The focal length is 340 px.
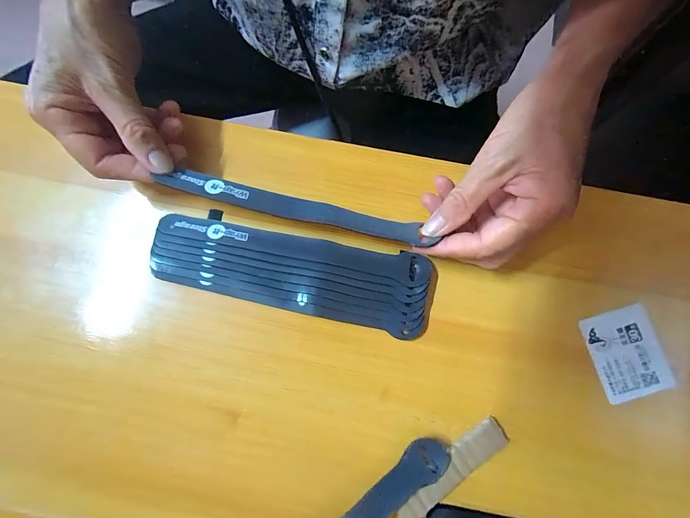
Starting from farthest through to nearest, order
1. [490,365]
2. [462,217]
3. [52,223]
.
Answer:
[52,223], [490,365], [462,217]

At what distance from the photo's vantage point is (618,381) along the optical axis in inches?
9.45

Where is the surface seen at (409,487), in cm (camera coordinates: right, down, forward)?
(4.1, 14.6, 22.0)

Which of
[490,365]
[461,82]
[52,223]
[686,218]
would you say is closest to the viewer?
[490,365]

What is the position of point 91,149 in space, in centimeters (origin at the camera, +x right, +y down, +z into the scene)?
(-16.2, -7.0, 21.9)

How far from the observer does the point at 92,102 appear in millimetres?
218

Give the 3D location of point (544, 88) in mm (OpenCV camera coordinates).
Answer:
(112, -95, 192)

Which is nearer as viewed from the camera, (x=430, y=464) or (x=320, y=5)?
(x=430, y=464)

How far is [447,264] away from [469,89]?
18.5cm

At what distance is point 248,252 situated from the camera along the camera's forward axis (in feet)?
0.82

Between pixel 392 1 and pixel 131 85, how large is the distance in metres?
0.19

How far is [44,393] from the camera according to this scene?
25.1 centimetres

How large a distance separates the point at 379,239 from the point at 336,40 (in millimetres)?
165

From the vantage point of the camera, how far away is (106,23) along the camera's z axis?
8.38 inches

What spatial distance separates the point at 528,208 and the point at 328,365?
163 millimetres

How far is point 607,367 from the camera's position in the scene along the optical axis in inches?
9.48

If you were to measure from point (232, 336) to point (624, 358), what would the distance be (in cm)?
28.2

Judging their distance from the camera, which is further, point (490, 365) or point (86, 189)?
point (86, 189)

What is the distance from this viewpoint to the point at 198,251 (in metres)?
0.25

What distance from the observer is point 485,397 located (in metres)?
0.24

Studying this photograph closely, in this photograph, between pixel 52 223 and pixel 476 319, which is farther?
pixel 52 223

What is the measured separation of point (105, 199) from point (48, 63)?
0.14 meters

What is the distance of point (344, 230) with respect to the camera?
254mm
